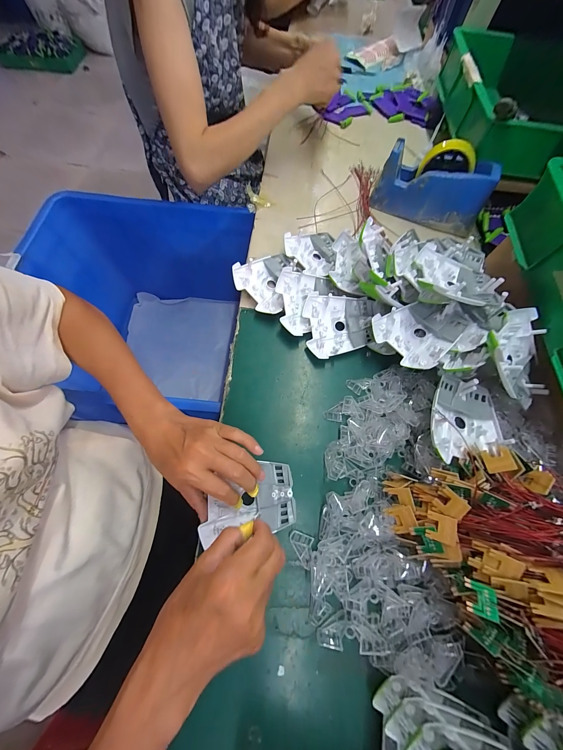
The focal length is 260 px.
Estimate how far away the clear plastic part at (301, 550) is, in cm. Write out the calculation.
Edges: (305, 533), (305, 569)
Actual span ≈ 4.2 cm
Span in pixels = 569 - 533 = 36 px
Depth = focal length × actual span / span in pixels = 260 × 4.2 / 36 = 30.3 cm
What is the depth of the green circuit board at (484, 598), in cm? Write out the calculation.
Edges: (465, 577), (499, 623)
Actual span ≈ 5.2 cm
Span in pixels = √((499 - 465)² + (623 - 577)²) = 57 px
Depth = focal length × actual span / span in pixels = 260 × 5.2 / 57 = 23.7 cm
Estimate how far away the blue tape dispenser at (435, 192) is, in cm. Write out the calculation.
Edges: (381, 171), (488, 200)
Actual span ≈ 20.6 cm
Span in pixels = √((488 - 381)² + (200 - 171)²) = 111 px
Depth = focal length × actual span / span in pixels = 260 × 20.6 / 111 = 48.3 cm
